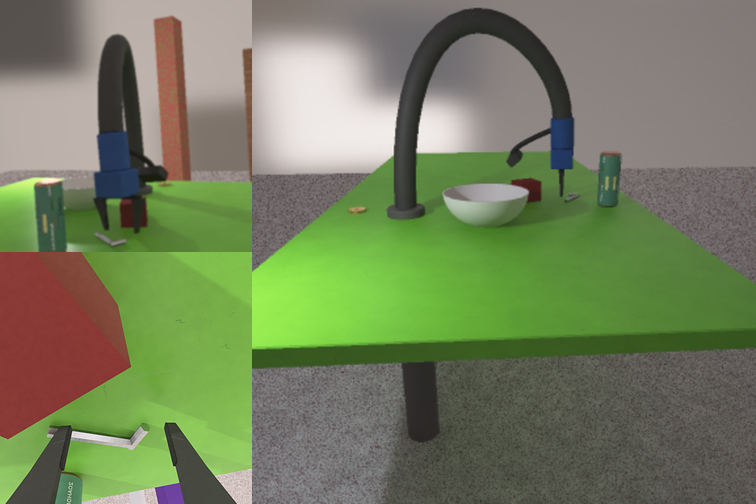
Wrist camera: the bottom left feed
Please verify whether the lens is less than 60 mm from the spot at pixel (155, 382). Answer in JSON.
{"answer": false}
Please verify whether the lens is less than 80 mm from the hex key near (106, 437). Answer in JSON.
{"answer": false}
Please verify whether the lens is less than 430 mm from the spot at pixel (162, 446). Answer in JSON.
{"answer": true}
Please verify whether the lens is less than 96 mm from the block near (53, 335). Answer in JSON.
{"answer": true}
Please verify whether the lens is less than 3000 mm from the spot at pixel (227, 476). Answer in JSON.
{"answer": true}
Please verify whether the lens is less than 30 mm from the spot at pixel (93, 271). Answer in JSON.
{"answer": false}
